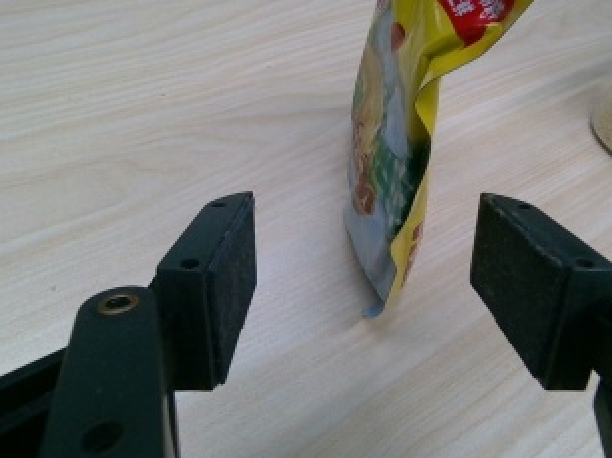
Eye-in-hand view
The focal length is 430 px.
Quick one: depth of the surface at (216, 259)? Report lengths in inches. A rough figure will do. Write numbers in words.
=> Three inches
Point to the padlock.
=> Padlock not visible
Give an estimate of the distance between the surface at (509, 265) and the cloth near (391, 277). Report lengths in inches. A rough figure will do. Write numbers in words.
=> Not found
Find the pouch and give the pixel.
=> (389, 138)
